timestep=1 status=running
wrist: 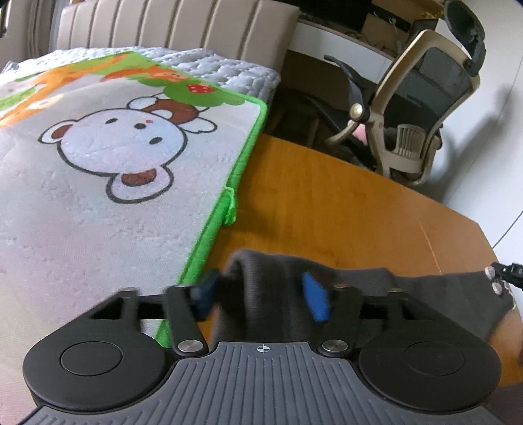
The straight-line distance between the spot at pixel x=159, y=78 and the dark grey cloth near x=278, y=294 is 20.5 inches.
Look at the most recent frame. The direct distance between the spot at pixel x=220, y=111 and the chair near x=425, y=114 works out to 30.6 inches.
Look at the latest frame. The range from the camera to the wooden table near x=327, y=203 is 10.6 inches.
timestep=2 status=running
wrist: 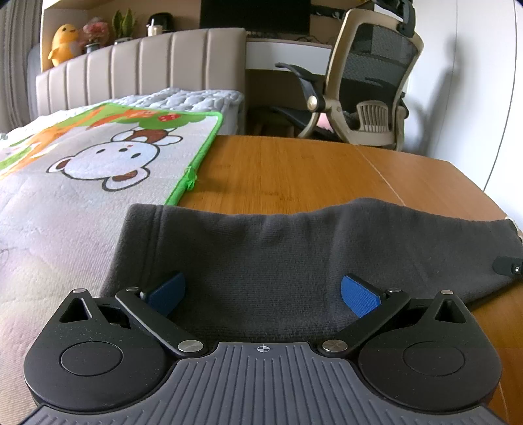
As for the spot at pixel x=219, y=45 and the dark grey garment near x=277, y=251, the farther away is the spot at pixel x=219, y=45.
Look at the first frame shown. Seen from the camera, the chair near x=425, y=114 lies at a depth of 27.7 inches.
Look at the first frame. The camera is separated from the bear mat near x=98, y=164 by 7.9 inches.
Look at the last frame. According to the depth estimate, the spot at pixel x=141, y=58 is 36.9 inches from the camera.
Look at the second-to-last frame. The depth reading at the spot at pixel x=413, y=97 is 24.4 inches.
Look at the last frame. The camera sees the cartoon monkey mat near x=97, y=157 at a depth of 12.8 inches.
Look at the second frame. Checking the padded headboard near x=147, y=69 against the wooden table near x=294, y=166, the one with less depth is the wooden table.
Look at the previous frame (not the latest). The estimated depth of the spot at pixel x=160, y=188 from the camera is 8.1 inches.
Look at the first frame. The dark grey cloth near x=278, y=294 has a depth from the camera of 5.4 inches.
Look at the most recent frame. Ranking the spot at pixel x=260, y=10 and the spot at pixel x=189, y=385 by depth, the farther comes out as the spot at pixel x=260, y=10.
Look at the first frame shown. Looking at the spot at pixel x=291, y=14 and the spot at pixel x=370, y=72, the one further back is the spot at pixel x=370, y=72.
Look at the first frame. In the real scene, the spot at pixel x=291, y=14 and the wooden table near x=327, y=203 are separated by 38.9 inches, point to point.
